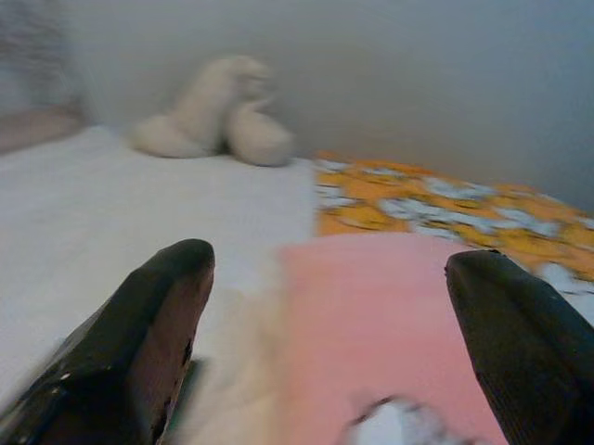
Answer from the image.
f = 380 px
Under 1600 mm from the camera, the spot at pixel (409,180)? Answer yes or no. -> Yes.
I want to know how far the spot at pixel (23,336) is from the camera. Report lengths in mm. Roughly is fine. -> 392 mm.
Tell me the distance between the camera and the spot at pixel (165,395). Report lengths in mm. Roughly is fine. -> 72 mm.
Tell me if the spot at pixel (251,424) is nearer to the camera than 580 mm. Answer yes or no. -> Yes.
